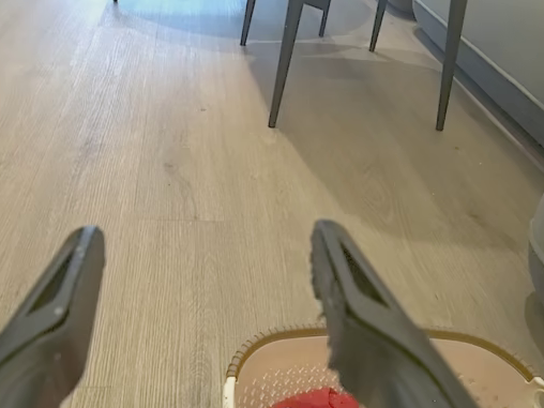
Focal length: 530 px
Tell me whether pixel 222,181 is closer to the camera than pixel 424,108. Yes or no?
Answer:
Yes.
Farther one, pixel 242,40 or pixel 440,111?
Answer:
Pixel 242,40.
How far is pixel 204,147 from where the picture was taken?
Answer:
104.1cm.
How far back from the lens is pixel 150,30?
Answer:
148.8cm.
